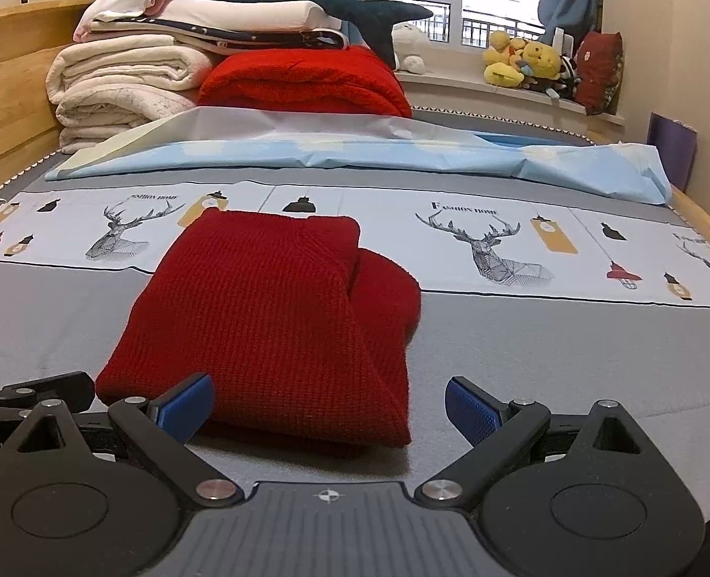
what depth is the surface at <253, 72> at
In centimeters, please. about 85 centimeters
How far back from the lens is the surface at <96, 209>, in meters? about 0.67 meters
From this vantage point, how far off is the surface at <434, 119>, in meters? about 1.27 meters
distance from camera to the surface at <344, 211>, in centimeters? about 65 centimeters
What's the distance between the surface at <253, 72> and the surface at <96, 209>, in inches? about 20 inches
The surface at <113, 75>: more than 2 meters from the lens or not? nope
